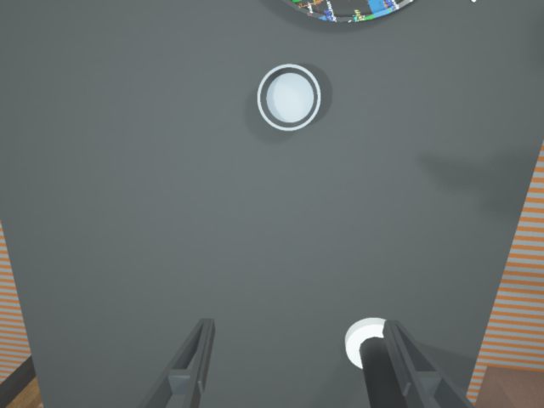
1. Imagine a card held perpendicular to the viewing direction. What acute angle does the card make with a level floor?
19°
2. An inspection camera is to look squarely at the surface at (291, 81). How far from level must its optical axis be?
90°
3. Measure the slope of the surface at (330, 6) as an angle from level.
23°
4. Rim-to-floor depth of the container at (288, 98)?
3 cm
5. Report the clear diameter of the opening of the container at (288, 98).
7 cm
